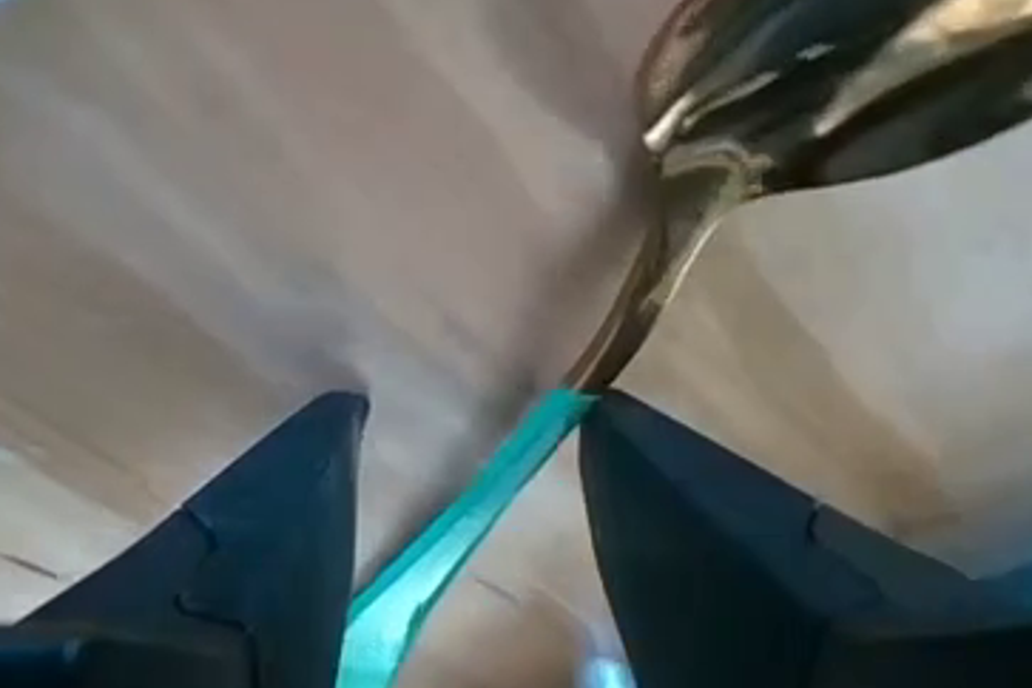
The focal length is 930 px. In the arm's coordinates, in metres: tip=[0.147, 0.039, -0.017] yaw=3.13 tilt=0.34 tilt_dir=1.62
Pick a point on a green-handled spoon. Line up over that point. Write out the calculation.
Green-handled spoon: at (715, 180)
Spot straight below the gripper: (475, 424)
Offset right in the picture ≈ 0.019 m
Offset up in the picture ≈ 0.037 m
Picture right, in the arm's axes = (cos(yaw), sin(yaw)) = (cos(3.13), sin(3.13)) = (-1.000, 0.012)
Picture up, in the arm's axes = (-sin(yaw), cos(yaw)) = (-0.012, -1.000)
Move = offset right × picture right + offset up × picture up = 0.019 × (-1.000, 0.012) + 0.037 × (-0.012, -1.000) = (-0.019, -0.037) m
Goal = tip + move = (0.147, 0.039) + (-0.019, -0.037) = (0.128, 0.002) m
Length of the move = √((-0.019)² + (-0.037)²) = 0.042 m
Lined up before the move (within 0.02 m)? 0.042 ≥ 0.02, so no
